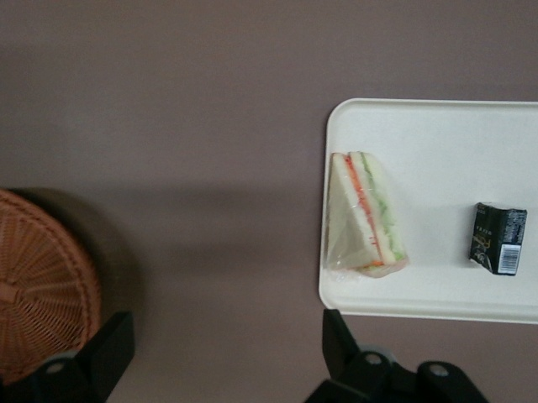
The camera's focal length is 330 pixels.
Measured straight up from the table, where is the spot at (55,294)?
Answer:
0.7 in
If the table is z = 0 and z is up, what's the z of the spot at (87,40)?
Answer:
0.0 in
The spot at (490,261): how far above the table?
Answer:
2.0 in
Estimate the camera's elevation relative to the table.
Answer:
16.0 in
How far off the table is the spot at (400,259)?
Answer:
4.2 in
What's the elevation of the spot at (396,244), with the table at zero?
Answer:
3.7 in
